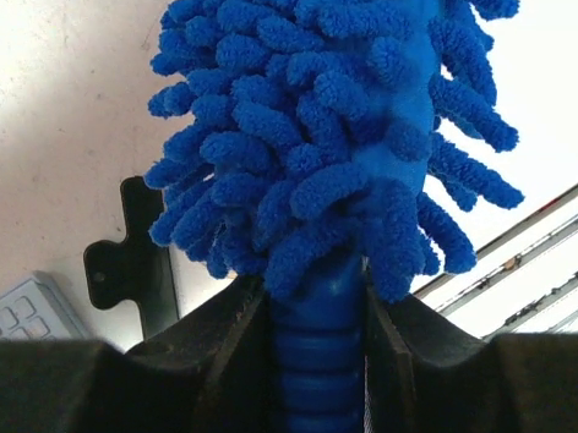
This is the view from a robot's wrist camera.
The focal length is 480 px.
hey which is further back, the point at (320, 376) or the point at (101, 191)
the point at (101, 191)
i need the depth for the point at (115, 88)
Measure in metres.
0.276 m
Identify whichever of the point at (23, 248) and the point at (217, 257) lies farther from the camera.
the point at (23, 248)
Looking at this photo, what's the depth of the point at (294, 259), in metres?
0.103 m
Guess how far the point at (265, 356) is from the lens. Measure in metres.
0.110 m
